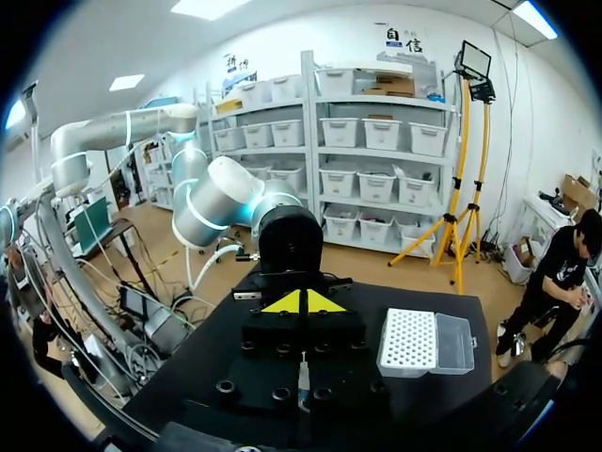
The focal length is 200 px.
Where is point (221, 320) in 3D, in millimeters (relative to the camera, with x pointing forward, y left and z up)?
(406, 201, -243)

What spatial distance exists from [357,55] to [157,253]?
314.0 centimetres

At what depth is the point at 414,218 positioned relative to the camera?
5.596 ft

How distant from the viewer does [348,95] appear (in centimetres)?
123.3

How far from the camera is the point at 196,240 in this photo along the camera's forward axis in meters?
0.311

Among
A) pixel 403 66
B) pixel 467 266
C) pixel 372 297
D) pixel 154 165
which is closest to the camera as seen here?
pixel 372 297

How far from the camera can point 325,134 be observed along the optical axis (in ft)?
4.743

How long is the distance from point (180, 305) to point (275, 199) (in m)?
1.553

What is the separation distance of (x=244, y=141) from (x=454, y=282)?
2414 mm

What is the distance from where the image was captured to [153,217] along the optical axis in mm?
2905

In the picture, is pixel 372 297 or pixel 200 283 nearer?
pixel 372 297

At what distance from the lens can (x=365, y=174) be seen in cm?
143.2

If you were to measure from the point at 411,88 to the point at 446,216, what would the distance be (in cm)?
105.3

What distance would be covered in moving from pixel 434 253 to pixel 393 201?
2.083 feet

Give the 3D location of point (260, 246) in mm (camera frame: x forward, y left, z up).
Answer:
(192, 44, -26)

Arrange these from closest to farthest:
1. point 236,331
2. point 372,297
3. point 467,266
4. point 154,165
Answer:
point 236,331, point 372,297, point 467,266, point 154,165

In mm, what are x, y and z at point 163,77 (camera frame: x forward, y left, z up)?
(2367, 2782, 2792)

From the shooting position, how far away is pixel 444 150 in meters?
1.270

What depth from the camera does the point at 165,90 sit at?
2.489 meters

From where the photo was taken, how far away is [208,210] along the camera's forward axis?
0.292 m

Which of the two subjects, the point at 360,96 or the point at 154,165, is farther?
the point at 154,165

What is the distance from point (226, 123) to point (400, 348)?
269.0cm
